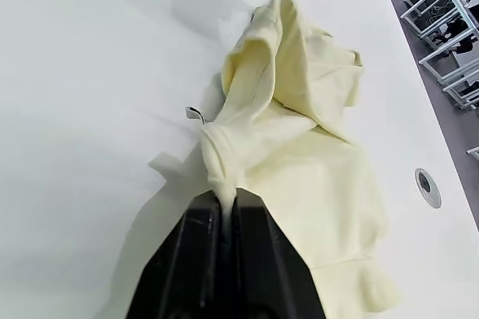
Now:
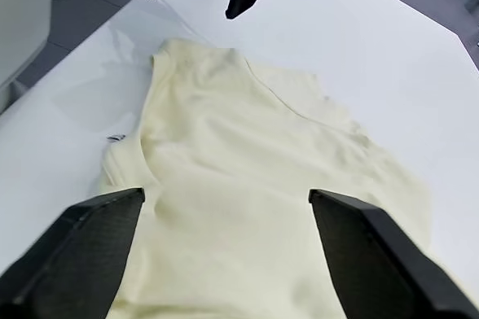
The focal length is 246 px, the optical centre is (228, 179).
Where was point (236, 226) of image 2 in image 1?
[129, 159]
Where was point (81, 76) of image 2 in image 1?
out of view
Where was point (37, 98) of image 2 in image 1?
out of view
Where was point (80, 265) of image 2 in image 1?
on the gripper
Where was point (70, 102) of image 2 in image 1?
out of view
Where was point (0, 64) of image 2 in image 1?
out of view
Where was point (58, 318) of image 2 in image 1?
on the gripper
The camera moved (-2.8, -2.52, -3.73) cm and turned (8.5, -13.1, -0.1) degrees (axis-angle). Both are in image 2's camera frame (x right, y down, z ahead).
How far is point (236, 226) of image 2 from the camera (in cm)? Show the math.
In image 1: (129, 159)
Lens distortion: small
Without the rotation = (129, 159) rotated by (-8.5, 13.1, 0.1) degrees = (190, 196)
Shift in x = 190 − 236 = -46 px
Pixels from centre = 190 − 228 = -38 px
Depth = (focal length × move right − pixels from centre × move ahead) ÷ shift = (246 × (-2.8) − (-38) × (-3.73)) ÷ (-46) = (-688.8 − 141.74) ÷ (-46) = -830.54 ÷ (-46) = 18.1 cm
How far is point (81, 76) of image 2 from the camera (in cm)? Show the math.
In image 1: out of view, so can't triangulate
Estimated depth ≈ 20.4 cm
